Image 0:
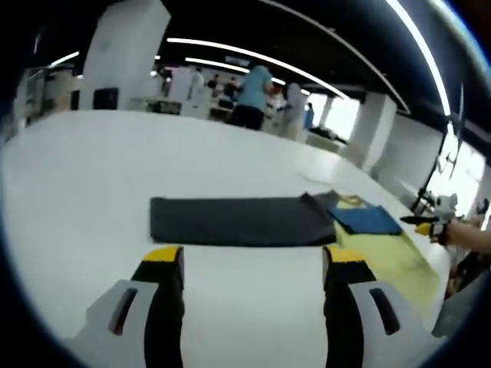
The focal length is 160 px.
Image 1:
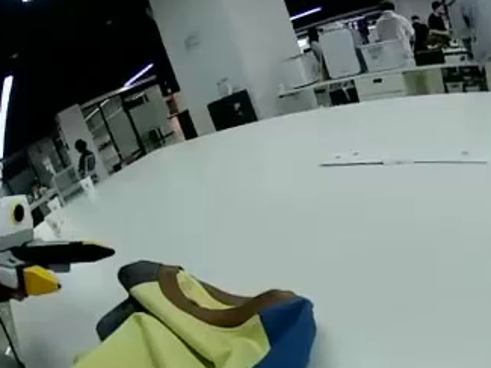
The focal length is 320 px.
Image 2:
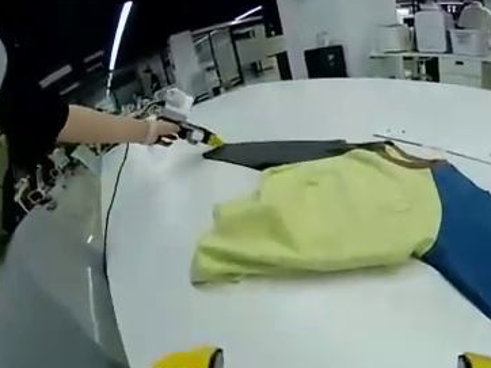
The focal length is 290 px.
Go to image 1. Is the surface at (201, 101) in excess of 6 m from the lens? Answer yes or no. No
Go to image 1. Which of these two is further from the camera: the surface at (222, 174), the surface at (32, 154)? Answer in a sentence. The surface at (32, 154) is further.
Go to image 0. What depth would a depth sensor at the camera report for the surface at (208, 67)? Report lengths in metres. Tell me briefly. Depth: 4.56 m.
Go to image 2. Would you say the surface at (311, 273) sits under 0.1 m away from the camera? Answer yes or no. No
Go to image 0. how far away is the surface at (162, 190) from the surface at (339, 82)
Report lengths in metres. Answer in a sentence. I'd say 5.61 m.
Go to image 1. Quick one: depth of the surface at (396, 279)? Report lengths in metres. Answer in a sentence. That's 0.23 m.
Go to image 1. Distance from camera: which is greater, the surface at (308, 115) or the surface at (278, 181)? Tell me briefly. The surface at (308, 115).
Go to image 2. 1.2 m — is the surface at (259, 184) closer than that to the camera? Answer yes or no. Yes
